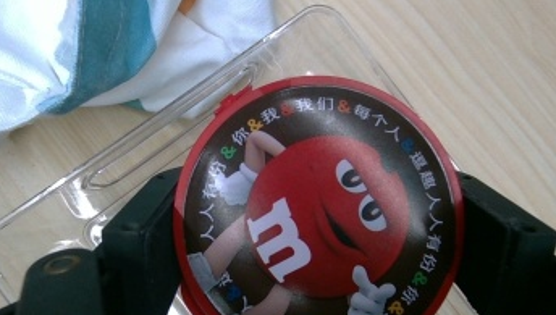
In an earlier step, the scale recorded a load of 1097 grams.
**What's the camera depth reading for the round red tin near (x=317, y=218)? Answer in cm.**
6.8 centimeters.

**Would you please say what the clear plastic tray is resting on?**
The clear plastic tray is resting on a light wood-grain surface.

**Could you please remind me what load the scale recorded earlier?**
The scale recorded a load of 1097 grams.

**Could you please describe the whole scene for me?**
A round container with a red rim and a dark, printed top showing a red cartoon character sits between two black gripper fingers. A clear plastic tray lies beneath it on a light wood-grain surface. A white and teal cloth is at the upper left.

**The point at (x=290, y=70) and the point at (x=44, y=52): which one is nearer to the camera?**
The point at (x=44, y=52).

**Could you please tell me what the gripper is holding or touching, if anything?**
The gripper's black fingers are on either side of a round red container with a cartoon candy character on top, and appear to be gripping it.

